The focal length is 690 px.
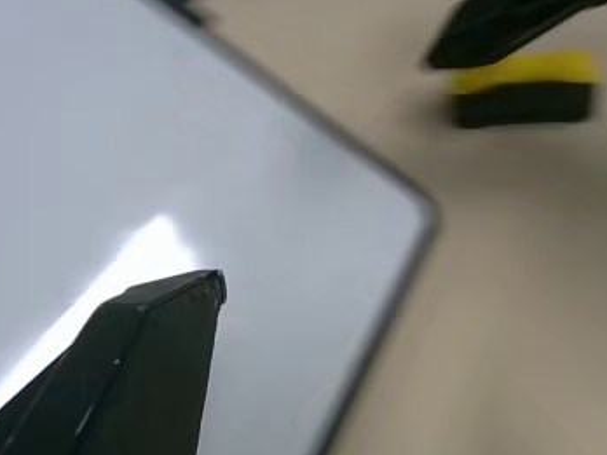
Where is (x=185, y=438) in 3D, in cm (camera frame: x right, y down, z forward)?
(-1.4, 2.6, 8.7)

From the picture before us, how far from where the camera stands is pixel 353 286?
212mm

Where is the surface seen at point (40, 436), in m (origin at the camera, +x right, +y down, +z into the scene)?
(-0.023, 0.018, 0.062)

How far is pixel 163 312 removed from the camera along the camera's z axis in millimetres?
81

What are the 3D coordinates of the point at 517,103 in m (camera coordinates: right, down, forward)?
(0.106, -0.062, 0.334)

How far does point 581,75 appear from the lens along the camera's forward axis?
31.9cm

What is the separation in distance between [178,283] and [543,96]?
10.90 inches

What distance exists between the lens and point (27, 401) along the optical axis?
68mm

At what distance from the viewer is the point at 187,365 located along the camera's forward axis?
0.291 feet

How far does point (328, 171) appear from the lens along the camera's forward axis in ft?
0.77

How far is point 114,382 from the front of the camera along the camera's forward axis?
0.07 m

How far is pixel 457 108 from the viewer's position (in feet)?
1.14

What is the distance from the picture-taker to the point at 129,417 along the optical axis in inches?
2.75
